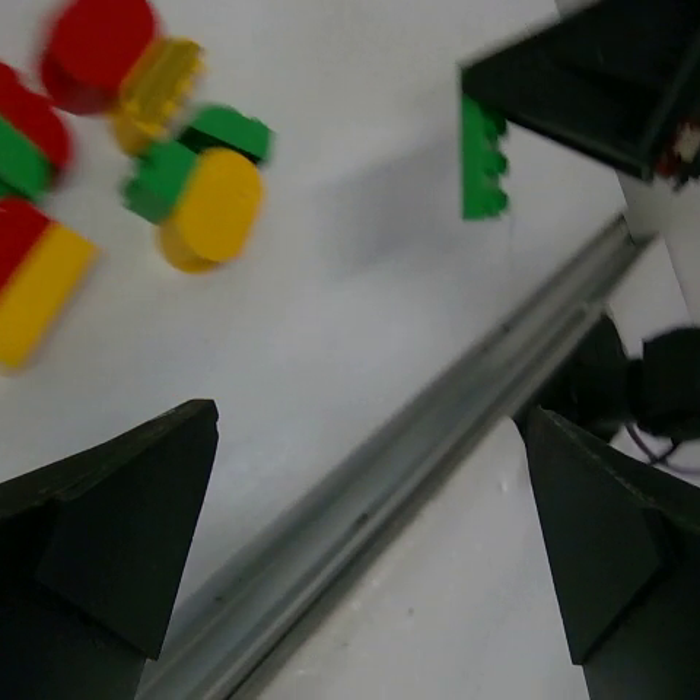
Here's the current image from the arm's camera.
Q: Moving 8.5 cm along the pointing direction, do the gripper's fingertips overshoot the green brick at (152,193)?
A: No.
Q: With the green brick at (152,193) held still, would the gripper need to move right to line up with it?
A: No.
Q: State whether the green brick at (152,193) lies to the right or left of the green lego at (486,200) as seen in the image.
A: left
